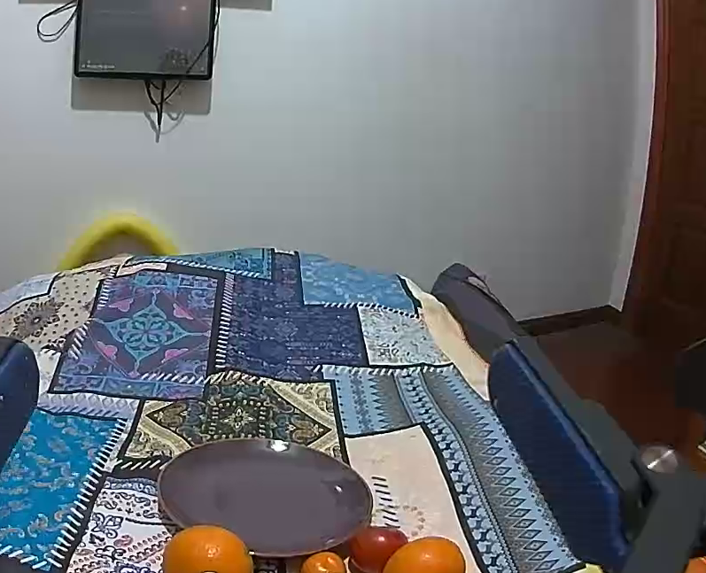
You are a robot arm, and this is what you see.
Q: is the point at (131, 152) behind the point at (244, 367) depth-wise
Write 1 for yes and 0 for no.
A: 1
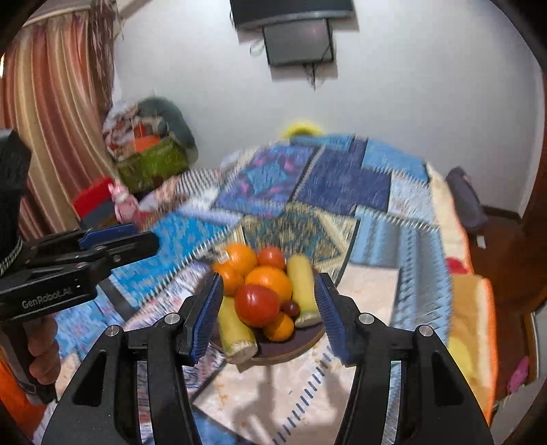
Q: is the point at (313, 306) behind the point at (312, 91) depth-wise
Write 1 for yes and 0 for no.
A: 0
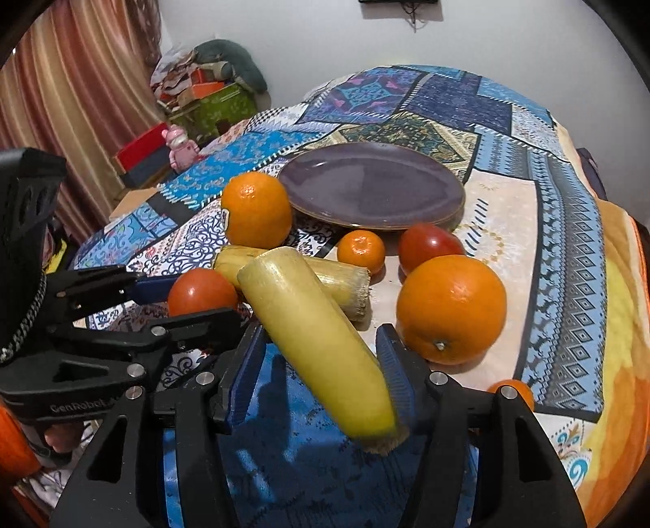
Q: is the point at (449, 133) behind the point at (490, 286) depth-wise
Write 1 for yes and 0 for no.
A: 1
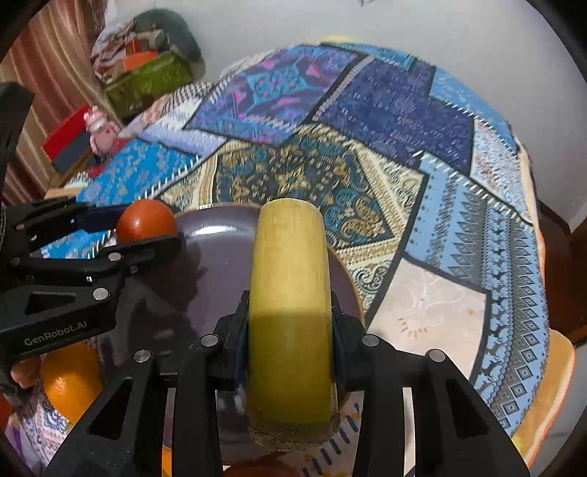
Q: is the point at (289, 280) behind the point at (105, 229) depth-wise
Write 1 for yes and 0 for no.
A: 0
